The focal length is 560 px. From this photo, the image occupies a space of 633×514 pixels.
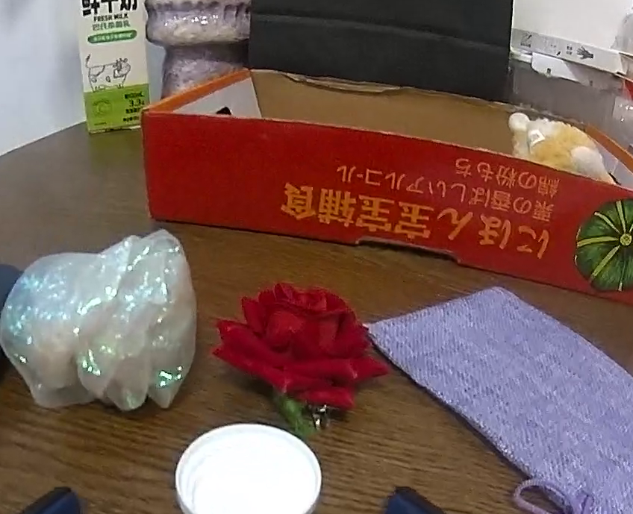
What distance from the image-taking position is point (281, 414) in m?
0.19

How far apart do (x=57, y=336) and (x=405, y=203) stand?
0.684 feet

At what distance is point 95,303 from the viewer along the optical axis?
0.16m

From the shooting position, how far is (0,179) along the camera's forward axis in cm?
43.5

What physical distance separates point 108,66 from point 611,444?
1.856ft

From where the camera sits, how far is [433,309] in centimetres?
26.2

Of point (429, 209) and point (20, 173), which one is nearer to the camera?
point (429, 209)

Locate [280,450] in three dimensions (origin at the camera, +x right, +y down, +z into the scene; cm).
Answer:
(-1.0, 5.6, 15.5)

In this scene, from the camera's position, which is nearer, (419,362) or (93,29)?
(419,362)

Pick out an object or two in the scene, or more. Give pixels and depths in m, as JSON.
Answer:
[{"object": "plush toy", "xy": [558, 143], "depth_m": 0.295}, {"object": "crumpled iridescent wrapper", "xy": [103, 330], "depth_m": 0.158}, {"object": "white ribbed cap", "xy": [248, 490], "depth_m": 0.141}, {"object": "milk carton", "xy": [110, 35], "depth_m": 0.535}, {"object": "red box", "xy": [390, 203], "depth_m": 0.311}, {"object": "lilac woven drawstring bag", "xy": [547, 397], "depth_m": 0.211}]

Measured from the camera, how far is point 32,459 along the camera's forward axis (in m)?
0.16

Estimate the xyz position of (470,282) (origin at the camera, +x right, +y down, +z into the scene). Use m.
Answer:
(0.087, 0.012, 0.304)

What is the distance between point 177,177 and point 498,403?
22.4 centimetres

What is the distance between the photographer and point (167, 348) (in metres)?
0.17

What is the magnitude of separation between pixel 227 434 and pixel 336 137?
0.19 metres

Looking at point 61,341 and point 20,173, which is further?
point 20,173

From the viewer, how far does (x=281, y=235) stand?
0.34m

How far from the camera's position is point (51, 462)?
0.16 m
